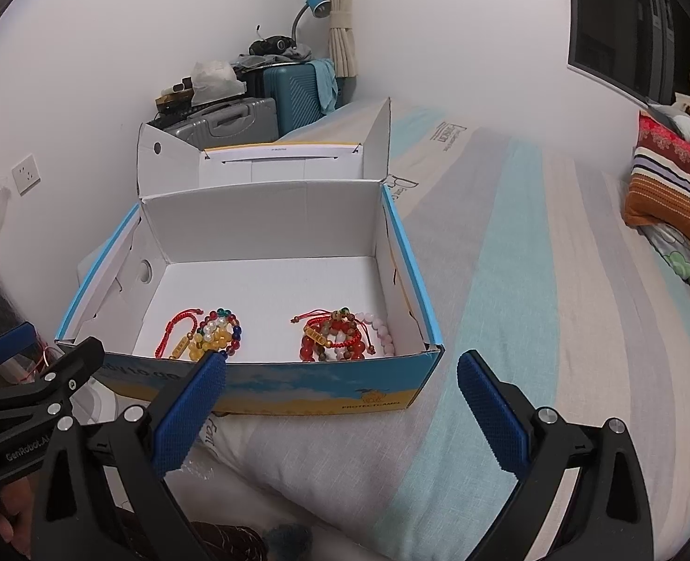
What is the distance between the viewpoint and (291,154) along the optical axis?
1.740 feet

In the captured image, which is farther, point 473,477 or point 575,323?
point 575,323

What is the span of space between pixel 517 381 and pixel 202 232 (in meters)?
0.446

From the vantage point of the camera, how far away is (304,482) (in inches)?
8.50

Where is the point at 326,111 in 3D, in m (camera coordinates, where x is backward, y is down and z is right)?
(-1.105, -0.739, -0.081)

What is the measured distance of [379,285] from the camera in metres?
0.374

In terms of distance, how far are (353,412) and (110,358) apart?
22.2 cm

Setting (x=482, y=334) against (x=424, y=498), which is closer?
(x=424, y=498)

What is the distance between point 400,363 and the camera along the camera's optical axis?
183mm

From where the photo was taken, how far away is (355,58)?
1.065 meters

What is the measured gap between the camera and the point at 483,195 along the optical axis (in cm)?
60.1

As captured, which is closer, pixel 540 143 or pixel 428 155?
pixel 428 155

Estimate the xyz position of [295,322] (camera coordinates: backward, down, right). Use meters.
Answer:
(-0.331, 0.049, -0.058)

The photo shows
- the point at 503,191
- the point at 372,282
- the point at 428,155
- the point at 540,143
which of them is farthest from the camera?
the point at 540,143

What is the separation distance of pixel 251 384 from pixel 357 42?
1.441m

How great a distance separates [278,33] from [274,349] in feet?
4.607

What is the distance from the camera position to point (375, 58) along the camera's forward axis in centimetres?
103.1

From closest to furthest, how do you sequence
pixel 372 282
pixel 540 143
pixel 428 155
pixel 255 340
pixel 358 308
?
1. pixel 255 340
2. pixel 358 308
3. pixel 372 282
4. pixel 428 155
5. pixel 540 143

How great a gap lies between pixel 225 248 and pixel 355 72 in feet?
3.809

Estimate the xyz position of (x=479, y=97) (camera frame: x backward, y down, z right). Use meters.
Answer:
(-0.939, -0.772, 0.574)

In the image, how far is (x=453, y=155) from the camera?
793 mm

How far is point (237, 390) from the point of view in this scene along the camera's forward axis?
0.659 feet

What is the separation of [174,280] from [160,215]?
0.325 feet
